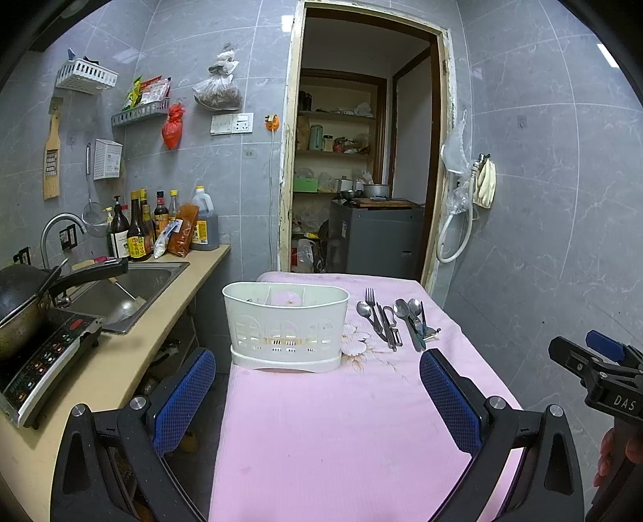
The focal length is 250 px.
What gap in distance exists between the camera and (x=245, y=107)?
0.76m

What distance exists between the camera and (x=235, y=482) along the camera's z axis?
19.5cm

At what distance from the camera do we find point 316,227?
2.17 metres

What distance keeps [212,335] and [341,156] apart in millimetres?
1853

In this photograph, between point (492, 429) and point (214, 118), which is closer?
point (492, 429)

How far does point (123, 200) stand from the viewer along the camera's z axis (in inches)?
27.13

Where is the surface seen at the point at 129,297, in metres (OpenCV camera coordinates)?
(-0.633, 0.059, 0.655)

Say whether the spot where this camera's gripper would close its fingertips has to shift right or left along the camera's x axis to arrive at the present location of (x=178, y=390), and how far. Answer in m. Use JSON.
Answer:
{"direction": "left", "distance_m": 0.050}

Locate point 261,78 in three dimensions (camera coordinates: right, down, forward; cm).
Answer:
(-22.3, -78.6, 70.9)

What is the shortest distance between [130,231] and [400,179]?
1.82 m

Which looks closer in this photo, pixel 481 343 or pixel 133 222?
pixel 133 222

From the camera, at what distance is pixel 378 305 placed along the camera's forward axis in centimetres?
59.4

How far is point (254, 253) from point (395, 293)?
1.986ft

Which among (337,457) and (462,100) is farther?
(462,100)

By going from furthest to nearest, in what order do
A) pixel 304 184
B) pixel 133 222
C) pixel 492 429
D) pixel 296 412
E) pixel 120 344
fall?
pixel 304 184, pixel 133 222, pixel 120 344, pixel 296 412, pixel 492 429

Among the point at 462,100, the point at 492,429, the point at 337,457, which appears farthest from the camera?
the point at 462,100

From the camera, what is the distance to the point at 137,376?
0.30 metres

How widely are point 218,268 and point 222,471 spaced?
35.50 inches

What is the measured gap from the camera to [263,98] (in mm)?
749

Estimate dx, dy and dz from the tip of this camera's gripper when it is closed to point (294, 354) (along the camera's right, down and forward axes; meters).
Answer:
(-0.035, 0.077, 0.229)

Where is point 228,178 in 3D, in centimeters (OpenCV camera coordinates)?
(-34.8, -39.9, 86.5)

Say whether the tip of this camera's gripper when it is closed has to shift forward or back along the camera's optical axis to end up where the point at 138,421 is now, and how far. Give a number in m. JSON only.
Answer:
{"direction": "back", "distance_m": 0.077}

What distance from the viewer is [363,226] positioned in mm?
1355

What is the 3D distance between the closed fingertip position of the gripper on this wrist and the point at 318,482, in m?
0.20

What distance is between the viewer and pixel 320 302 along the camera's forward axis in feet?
1.27

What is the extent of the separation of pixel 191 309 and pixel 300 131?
1757 mm

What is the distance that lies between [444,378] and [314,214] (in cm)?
224.6
